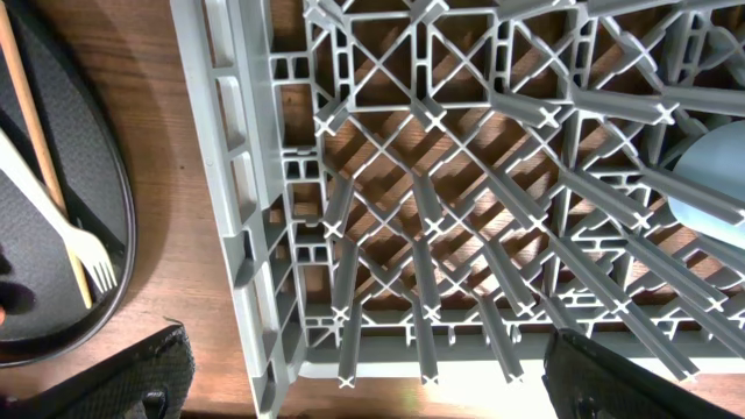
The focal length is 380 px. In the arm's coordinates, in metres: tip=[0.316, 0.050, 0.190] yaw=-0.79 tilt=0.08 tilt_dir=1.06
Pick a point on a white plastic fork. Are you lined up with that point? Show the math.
White plastic fork: at (78, 239)
Spot straight below the gripper: (376, 164)
Gap right in the picture ≈ -0.240 m
Gap up in the picture ≈ -0.062 m
Picture right, in the arm's axes = (cos(yaw), sin(yaw)) = (cos(-0.79), sin(-0.79)) = (0.704, -0.710)
Picture up, in the arm's axes = (-sin(yaw), cos(yaw)) = (0.710, 0.704)
Move = gap right · picture right + gap up · picture up = -0.240 · (0.704, -0.710) + (-0.062) · (0.710, 0.704) = (-0.213, 0.127) m
Target = tip + move = (0.316, 0.050) + (-0.213, 0.127) = (0.103, 0.177) m
Distance to move = √((-0.213)² + 0.127²) = 0.248 m
Lined up (within 0.02 m)? 0.248 ≥ 0.02, so no
